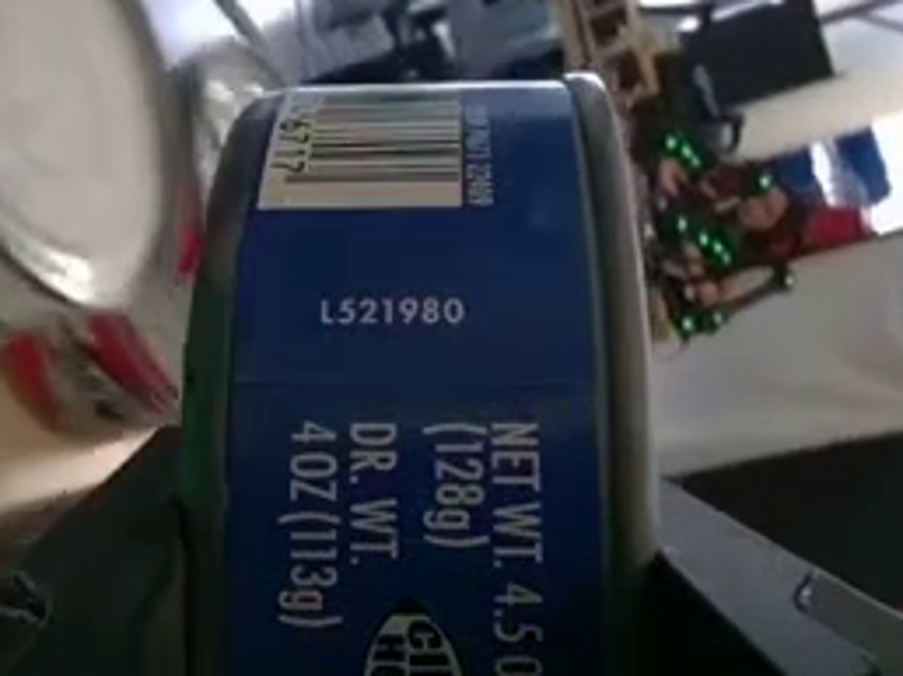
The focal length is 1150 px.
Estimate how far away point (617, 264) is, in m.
0.087
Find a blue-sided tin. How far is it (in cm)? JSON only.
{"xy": [390, 478], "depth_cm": 8.0}
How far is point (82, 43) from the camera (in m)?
0.202
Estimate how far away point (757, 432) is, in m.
4.665
